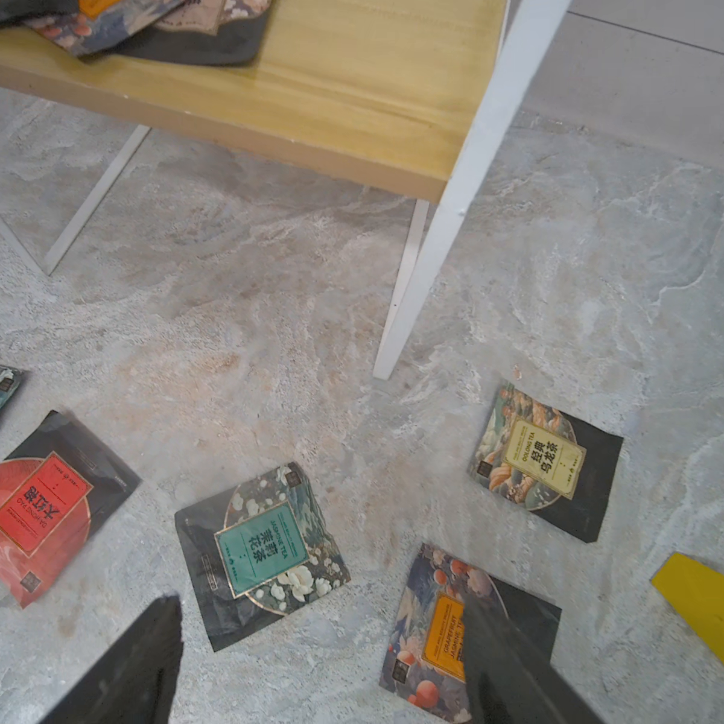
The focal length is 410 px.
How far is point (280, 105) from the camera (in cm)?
17.7
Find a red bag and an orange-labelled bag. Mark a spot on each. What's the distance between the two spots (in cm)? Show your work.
Red bag: at (40, 508), depth: about 26.1 cm
Orange-labelled bag: at (441, 634), depth: about 24.0 cm
Offset in the image plane: about 25.9 cm
Depth offset = 26.1 - 24.0 = 2.1 cm
Straight-line distance = sqrt(offset in the image plane^2 + depth offset^2) = sqrt(25.9^2 + 2.1^2) = 26.0 cm
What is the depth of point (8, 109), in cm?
42.7
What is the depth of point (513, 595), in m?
0.250
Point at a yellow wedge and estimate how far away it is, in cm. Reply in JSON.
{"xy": [711, 607], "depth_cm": 23.6}
